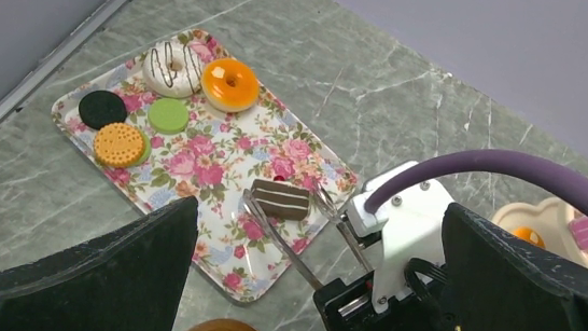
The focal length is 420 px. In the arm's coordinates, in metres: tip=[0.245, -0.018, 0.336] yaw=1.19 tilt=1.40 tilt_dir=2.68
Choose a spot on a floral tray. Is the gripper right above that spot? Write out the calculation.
Floral tray: at (209, 162)
Where the gripper would land: (195, 322)
Offset right in the image ≈ -0.013 m (as if seen from straight overhead; perspective puts the point's pixel right of the landing spot)
Offset up in the image ≈ 0.173 m
Image right, in the arm's axes = (cos(yaw), sin(yaw)) = (cos(1.19), sin(1.19)) = (0.372, 0.928)
Image up, in the arm's axes = (-sin(yaw), cos(yaw)) = (-0.928, 0.372)
Move = offset right × image right + offset up × image up = -0.013 × (0.372, 0.928) + 0.173 × (-0.928, 0.372) = (-0.165, 0.052) m
New position = tip + move = (0.245, -0.018) + (-0.165, 0.052) = (0.080, 0.034) m
Length of the move = √((-0.165)² + 0.052²) = 0.173 m
Lined up (within 0.02 m)? 0.173 ≥ 0.02, so no
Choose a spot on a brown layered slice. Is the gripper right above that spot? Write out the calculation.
Brown layered slice: at (285, 201)
Where the gripper would land: (195, 322)
Offset right in the image ≈ 0.074 m
Offset up in the image ≈ 0.132 m
Image right, in the arm's axes = (cos(yaw), sin(yaw)) = (cos(1.19), sin(1.19)) = (0.372, 0.928)
Image up, in the arm's axes = (-sin(yaw), cos(yaw)) = (-0.928, 0.372)
Move = offset right × image right + offset up × image up = 0.074 × (0.372, 0.928) + 0.132 × (-0.928, 0.372) = (-0.095, 0.118) m
New position = tip + move = (0.245, -0.018) + (-0.095, 0.118) = (0.150, 0.100) m
Length of the move = √((-0.095)² + 0.118²) = 0.151 m
Lined up (within 0.02 m)? 0.151 ≥ 0.02, so no
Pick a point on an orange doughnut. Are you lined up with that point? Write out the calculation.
Orange doughnut: at (231, 84)
Where the gripper would land: (195, 322)
Offset right in the image ≈ -0.007 m (as if seen from straight overhead; perspective puts the point's pixel right of the landing spot)
Offset up in the image ≈ 0.270 m
Image right, in the arm's axes = (cos(yaw), sin(yaw)) = (cos(1.19), sin(1.19)) = (0.372, 0.928)
Image up, in the arm's axes = (-sin(yaw), cos(yaw)) = (-0.928, 0.372)
Move = offset right × image right + offset up × image up = -0.007 × (0.372, 0.928) + 0.270 × (-0.928, 0.372) = (-0.253, 0.094) m
New position = tip + move = (0.245, -0.018) + (-0.253, 0.094) = (-0.008, 0.076) m
Length of the move = √((-0.253)² + 0.094²) = 0.270 m
Lined up (within 0.02 m)? 0.270 ≥ 0.02, so no
